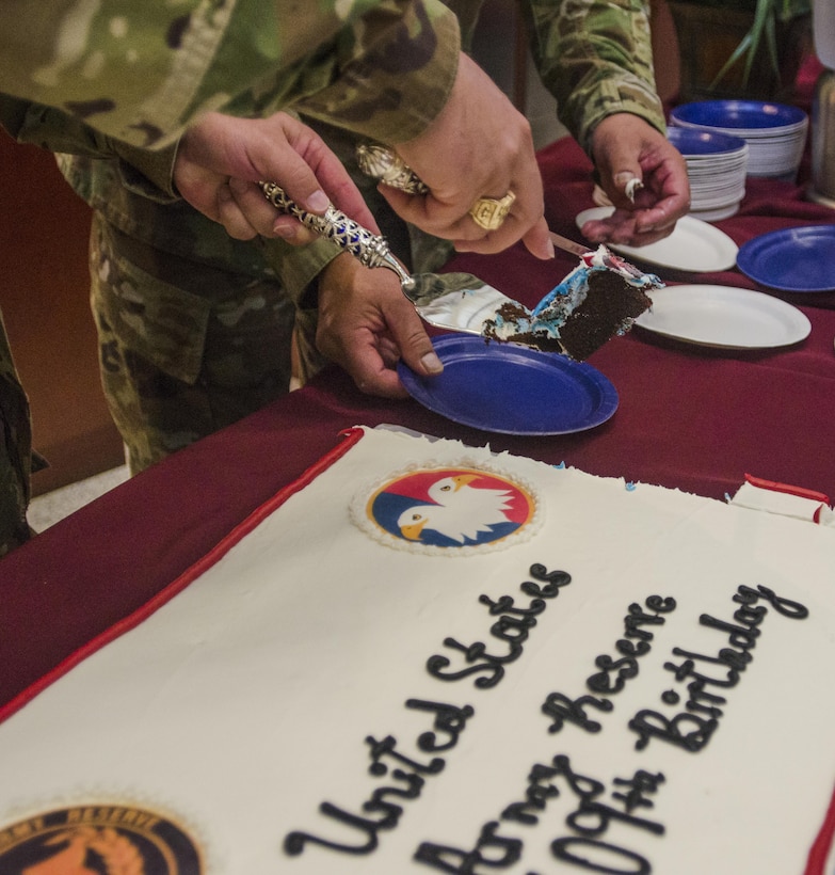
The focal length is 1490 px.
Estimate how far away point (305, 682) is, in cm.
88.0
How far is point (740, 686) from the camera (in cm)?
89.2
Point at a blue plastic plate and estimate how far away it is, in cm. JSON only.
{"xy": [511, 387], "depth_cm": 117.2}
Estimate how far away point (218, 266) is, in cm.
134.2
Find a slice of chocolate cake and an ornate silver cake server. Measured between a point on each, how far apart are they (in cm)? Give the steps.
Slice of chocolate cake: pixel (580, 307), depth ≈ 111.4 cm
Ornate silver cake server: pixel (420, 287), depth ≈ 116.6 cm
Offset across the image ≈ 12.1 cm
Depth offset = 116.6 - 111.4 = 5.2 cm
Total distance = √(offset across the image² + depth offset²) = √(12.1² + 5.2²) = 13.2 cm
